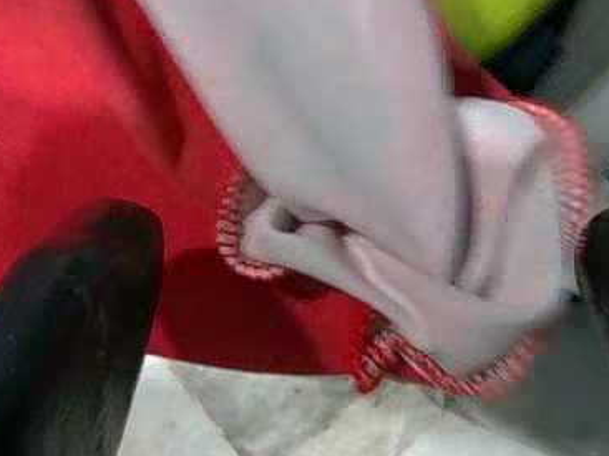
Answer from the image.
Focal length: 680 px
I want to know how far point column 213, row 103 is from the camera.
Around 89 mm.
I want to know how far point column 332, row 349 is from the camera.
Around 111 mm.
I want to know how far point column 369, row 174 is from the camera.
Around 87 mm.
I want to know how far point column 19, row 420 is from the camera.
Around 60 mm.
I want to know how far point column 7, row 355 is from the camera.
Around 61 mm.
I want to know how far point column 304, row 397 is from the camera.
Around 691 mm.
